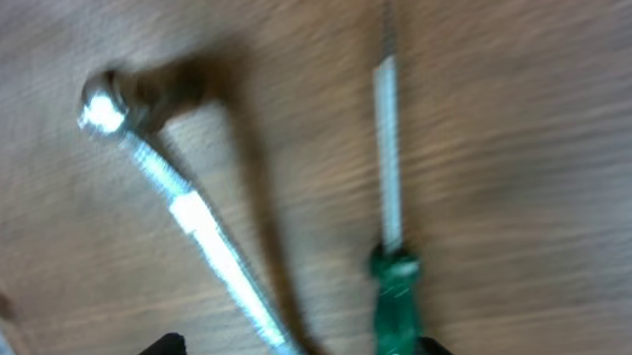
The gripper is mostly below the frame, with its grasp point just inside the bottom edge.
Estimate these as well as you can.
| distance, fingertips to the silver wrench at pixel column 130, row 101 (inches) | 2.7 |
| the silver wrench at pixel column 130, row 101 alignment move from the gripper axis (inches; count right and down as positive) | -1.4, -2.2 |
